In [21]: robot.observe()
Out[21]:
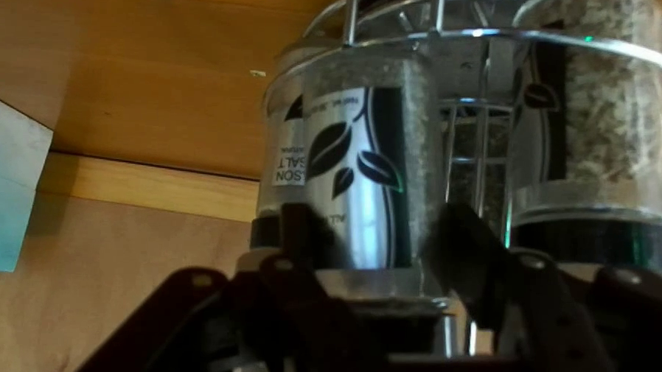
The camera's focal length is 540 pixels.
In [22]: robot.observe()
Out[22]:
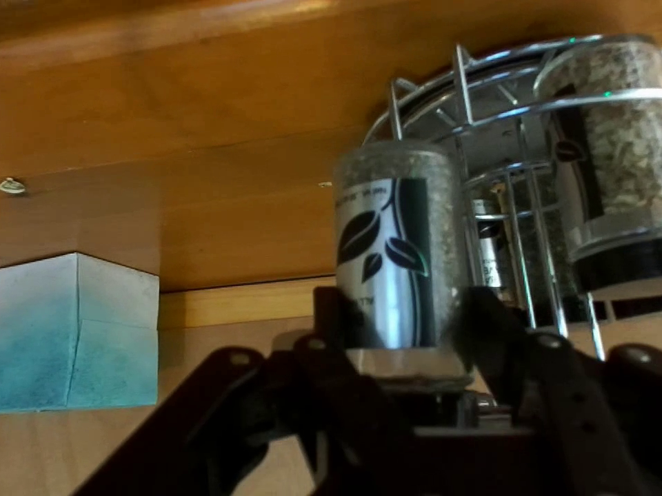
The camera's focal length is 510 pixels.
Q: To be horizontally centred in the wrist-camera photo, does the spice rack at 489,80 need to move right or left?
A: left
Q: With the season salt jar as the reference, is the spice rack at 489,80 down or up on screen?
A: up
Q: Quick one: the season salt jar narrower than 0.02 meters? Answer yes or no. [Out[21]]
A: no
